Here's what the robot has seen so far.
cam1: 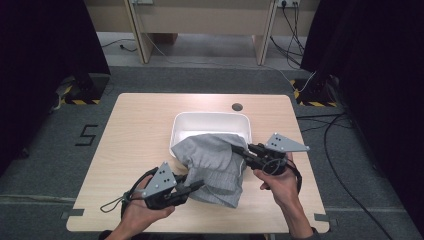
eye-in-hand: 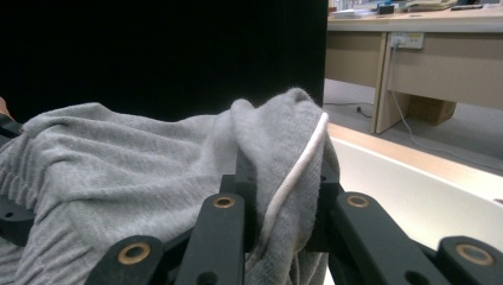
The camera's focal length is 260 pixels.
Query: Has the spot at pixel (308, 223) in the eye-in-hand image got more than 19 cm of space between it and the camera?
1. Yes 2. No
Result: 2
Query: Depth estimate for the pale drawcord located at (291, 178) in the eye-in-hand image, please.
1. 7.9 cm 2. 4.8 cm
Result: 1
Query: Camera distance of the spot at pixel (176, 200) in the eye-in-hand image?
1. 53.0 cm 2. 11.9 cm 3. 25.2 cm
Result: 2
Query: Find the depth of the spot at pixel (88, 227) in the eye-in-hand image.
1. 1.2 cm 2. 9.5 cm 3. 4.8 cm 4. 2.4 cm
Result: 2
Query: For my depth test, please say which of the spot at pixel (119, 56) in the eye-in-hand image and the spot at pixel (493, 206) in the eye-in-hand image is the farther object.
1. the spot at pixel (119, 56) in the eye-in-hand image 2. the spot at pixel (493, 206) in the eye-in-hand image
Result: 1
